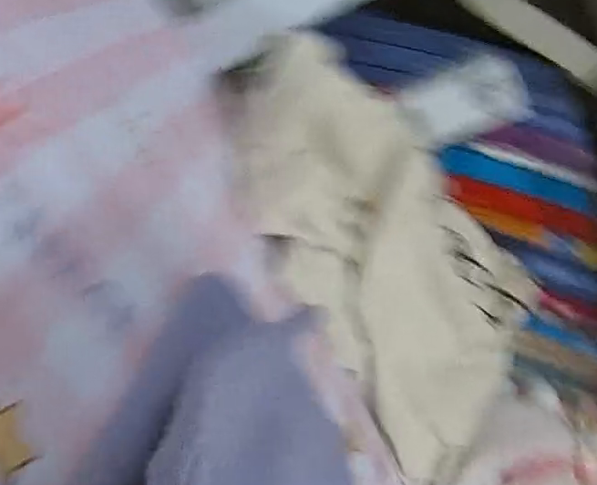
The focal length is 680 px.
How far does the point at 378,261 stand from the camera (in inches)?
17.87

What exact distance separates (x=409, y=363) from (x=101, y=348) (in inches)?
11.46

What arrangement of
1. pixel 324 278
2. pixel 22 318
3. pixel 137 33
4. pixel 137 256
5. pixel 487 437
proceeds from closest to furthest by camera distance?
1. pixel 22 318
2. pixel 137 256
3. pixel 137 33
4. pixel 324 278
5. pixel 487 437

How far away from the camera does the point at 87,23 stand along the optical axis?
0.33 metres

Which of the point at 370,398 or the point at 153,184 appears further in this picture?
the point at 370,398

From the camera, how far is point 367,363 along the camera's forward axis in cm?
45.7

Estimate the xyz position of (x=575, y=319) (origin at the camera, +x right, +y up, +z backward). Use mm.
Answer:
(250, -56, -573)

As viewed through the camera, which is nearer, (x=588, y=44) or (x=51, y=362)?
(x=51, y=362)

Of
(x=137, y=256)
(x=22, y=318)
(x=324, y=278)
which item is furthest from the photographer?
(x=324, y=278)

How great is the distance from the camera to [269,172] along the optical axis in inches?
16.15

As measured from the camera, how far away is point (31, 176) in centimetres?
23.2

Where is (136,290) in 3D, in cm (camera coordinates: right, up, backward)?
(-6.4, -1.8, -26.3)

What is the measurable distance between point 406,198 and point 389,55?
0.412 ft

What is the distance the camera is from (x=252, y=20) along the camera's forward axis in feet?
1.43

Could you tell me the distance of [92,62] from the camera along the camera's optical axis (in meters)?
0.31

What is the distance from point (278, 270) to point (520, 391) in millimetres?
270

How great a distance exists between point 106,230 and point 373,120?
0.23 metres

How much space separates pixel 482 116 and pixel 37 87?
310mm

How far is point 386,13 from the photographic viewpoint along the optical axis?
52.3 cm

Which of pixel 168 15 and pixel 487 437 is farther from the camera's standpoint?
pixel 487 437

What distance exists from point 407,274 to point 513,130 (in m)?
0.16

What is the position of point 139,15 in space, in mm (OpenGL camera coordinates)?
(-89, 143, -396)

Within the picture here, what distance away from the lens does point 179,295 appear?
292 mm
